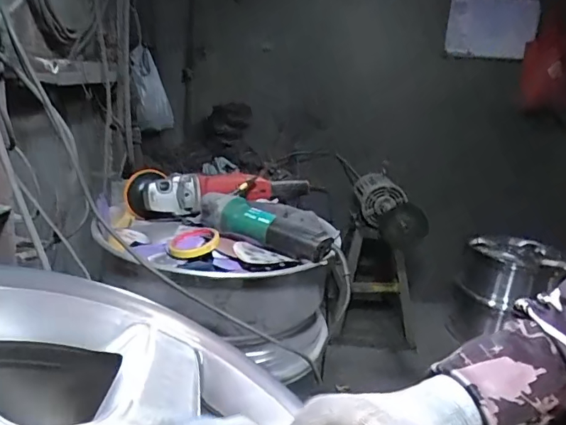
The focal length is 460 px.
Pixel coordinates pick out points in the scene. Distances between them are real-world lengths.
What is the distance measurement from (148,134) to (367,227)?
99.0cm

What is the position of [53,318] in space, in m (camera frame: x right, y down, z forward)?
(-0.203, 0.094, 0.397)

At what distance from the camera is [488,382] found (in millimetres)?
312

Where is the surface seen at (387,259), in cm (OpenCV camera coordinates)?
(48.8, 22.2, 220.2)

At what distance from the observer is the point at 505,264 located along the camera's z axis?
200.5cm

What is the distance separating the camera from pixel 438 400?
309 mm

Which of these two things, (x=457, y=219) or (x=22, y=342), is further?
(x=457, y=219)

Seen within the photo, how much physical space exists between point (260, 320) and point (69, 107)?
24.56 inches

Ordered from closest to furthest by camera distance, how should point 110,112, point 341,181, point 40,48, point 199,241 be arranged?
point 199,241 → point 40,48 → point 110,112 → point 341,181

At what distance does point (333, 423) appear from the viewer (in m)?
0.276

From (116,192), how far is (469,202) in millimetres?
1766

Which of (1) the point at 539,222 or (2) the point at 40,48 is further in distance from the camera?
(1) the point at 539,222

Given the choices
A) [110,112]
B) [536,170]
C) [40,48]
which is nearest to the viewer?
[40,48]

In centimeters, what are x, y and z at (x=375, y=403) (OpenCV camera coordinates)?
(5.8, 12.0, 29.4)

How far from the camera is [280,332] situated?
0.815 metres

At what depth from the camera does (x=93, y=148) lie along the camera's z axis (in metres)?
1.138

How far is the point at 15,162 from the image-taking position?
677 mm

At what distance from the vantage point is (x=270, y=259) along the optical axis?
0.791 metres

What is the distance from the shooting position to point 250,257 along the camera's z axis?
0.784 metres

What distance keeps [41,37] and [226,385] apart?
0.779 metres

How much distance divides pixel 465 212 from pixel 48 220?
2.067m

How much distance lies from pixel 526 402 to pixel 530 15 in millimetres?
2243
